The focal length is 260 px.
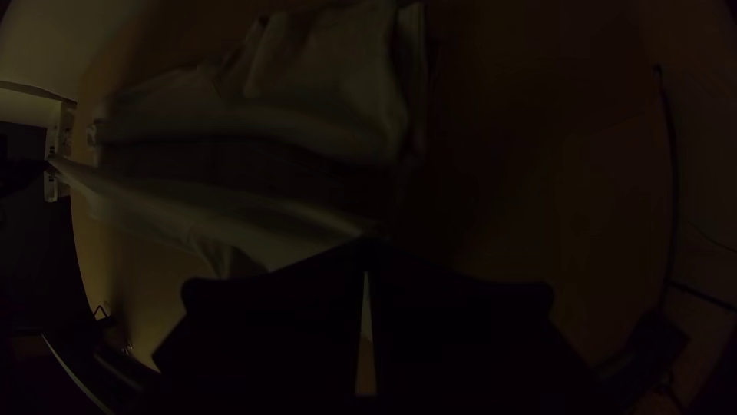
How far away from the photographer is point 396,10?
16.1cm

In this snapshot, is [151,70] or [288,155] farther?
[151,70]

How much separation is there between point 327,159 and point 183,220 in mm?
134

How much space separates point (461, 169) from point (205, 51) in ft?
1.015

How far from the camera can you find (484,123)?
7.59 inches

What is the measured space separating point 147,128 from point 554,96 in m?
0.401

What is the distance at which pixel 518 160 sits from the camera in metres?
0.187

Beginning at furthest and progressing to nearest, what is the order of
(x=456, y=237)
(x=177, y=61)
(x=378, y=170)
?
(x=177, y=61) > (x=456, y=237) > (x=378, y=170)

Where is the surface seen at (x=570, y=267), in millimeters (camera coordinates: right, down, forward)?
(182, 83, 173)

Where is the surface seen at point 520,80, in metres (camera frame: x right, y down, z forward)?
(0.130, -0.081, 0.187)

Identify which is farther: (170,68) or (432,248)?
(170,68)

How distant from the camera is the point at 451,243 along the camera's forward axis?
195 millimetres

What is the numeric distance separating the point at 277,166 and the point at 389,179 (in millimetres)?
80

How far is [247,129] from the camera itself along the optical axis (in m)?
0.184

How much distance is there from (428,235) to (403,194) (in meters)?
0.041

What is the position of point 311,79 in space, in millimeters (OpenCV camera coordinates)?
(-40, -69, 179)

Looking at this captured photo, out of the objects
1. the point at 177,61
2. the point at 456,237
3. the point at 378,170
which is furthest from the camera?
the point at 177,61

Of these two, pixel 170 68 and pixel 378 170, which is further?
pixel 170 68

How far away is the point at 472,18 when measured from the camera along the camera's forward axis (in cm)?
19.5

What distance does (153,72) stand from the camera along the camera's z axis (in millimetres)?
271

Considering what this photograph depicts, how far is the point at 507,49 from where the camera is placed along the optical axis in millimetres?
189

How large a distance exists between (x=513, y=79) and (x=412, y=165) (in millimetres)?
116

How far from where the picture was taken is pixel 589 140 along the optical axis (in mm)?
173
